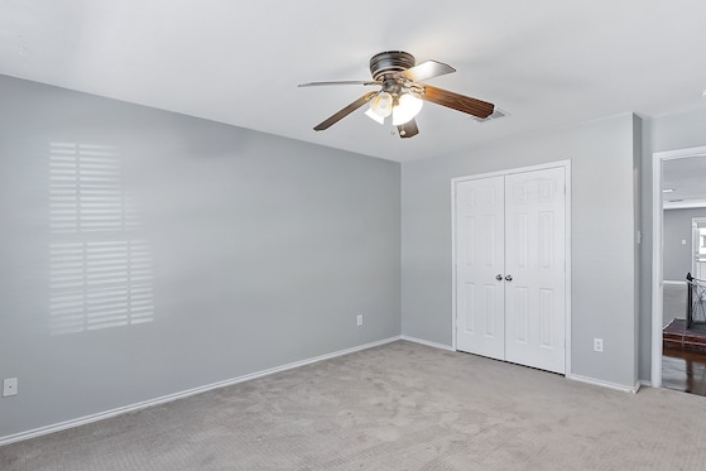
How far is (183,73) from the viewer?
2.56 meters

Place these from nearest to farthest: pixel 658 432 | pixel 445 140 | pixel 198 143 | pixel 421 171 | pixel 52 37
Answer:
pixel 52 37 < pixel 658 432 < pixel 198 143 < pixel 445 140 < pixel 421 171

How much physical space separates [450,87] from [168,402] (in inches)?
125

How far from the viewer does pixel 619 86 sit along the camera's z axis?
273cm

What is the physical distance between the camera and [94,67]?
2.47 meters

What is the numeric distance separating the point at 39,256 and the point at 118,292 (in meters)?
0.53

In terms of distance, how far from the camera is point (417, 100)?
82.4 inches

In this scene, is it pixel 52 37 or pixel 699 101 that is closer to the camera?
pixel 52 37

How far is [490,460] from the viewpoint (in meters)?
2.32

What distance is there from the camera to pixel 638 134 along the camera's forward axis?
11.3 feet

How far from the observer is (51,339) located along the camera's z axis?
273 cm

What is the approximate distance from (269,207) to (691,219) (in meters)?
11.5

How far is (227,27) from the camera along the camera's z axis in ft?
6.58

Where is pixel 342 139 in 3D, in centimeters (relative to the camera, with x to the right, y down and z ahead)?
(-10, -98, 414)

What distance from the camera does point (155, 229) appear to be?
319cm

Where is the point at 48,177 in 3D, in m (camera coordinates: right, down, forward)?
(-2.03, -0.39, 2.72)

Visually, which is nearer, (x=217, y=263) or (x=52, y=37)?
(x=52, y=37)

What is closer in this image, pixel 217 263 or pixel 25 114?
pixel 25 114

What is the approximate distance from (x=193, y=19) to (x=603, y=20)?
1.96m

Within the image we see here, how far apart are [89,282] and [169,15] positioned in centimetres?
195

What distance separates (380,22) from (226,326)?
2.78m

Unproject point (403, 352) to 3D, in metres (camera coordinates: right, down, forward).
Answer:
(0.57, 1.33, 4.54)

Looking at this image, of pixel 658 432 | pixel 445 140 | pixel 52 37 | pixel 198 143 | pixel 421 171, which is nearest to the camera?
pixel 52 37
